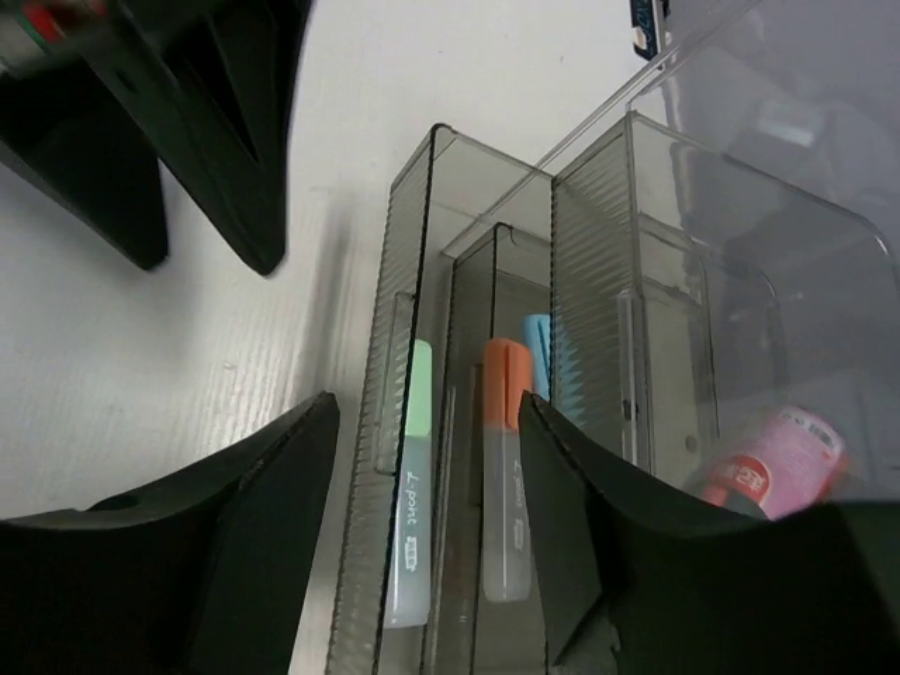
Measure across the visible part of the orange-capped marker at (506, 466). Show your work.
Real span ≈ 11.3 cm
Opposite edges: (506, 601), (507, 341)
Apparent span = √((507 − 506)² + (601 − 341)²) = 260 px
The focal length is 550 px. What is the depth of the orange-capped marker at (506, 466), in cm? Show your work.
Distance from the camera = focal length × real span ÷ apparent span = 550 × 11.3 ÷ 260 = 23.9 cm
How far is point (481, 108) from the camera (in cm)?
41.1
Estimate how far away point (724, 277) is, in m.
0.31
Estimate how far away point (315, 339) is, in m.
0.30
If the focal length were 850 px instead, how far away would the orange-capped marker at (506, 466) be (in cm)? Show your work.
Distance from the camera = focal length × real span ÷ apparent span = 850 × 11.3 ÷ 260 = 36.9 cm
